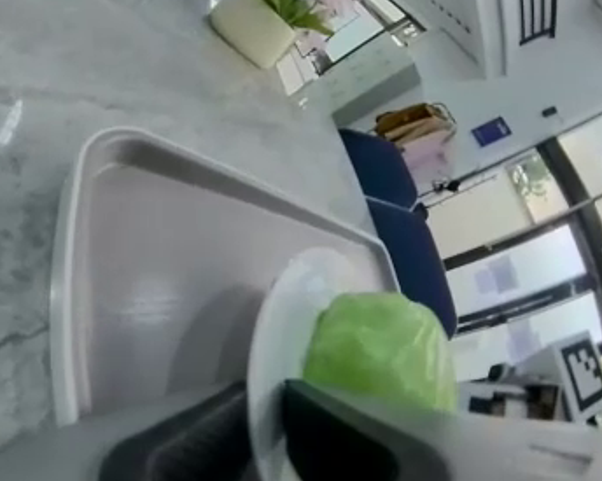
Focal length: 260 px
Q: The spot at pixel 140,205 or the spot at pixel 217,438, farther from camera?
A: The spot at pixel 140,205.
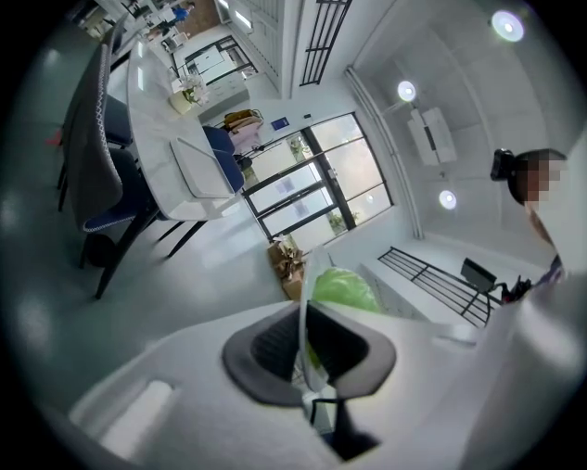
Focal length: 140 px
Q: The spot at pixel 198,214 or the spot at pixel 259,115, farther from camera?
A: The spot at pixel 259,115.
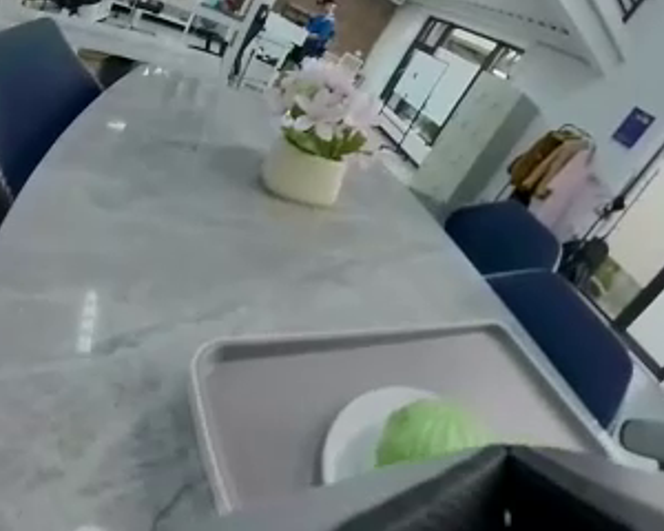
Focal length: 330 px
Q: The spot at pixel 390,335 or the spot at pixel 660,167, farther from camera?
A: The spot at pixel 660,167.
